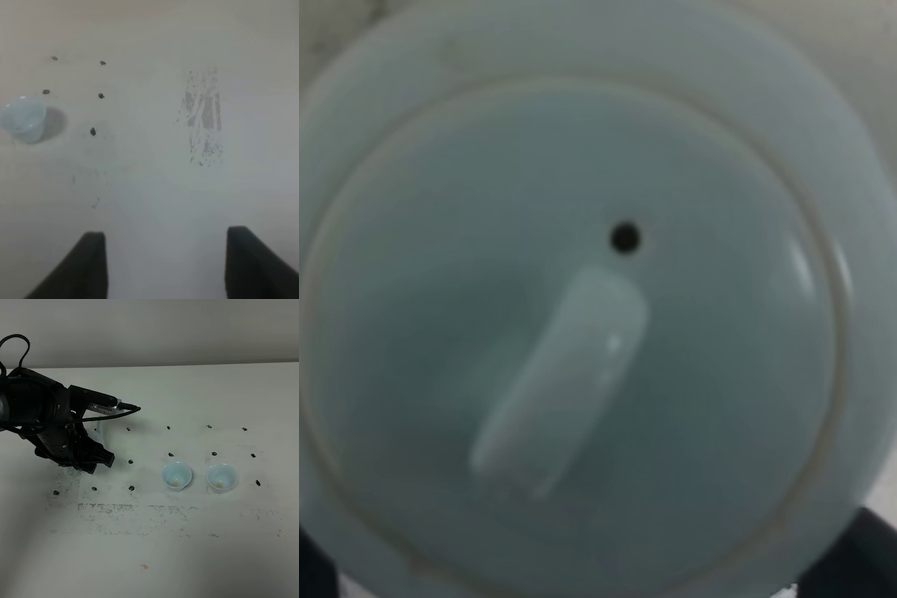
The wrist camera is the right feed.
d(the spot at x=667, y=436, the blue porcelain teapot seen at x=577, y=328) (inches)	0.5
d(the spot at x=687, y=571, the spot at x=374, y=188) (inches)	1.7
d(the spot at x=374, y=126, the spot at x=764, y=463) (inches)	1.8
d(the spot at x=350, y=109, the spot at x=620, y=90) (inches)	1.0
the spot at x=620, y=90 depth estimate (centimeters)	8.3
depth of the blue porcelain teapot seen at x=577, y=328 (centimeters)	8.1
